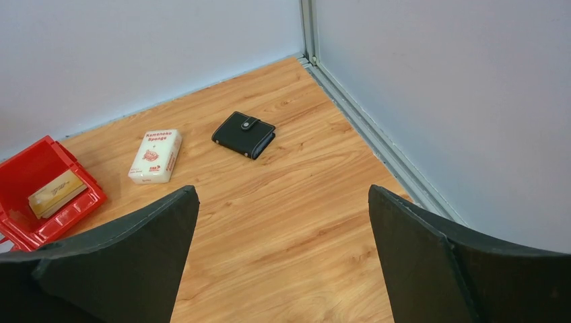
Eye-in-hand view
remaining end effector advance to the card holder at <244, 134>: 30 centimetres
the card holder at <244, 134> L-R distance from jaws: 7 centimetres to the left
